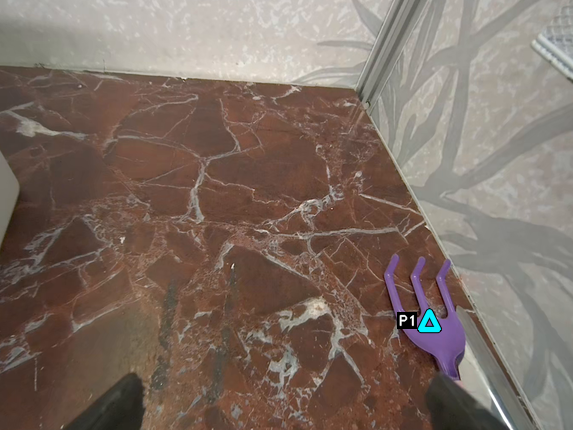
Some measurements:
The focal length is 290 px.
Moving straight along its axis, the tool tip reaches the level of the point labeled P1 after 146 millimeters.
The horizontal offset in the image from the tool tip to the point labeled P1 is 146 millimeters to the right.
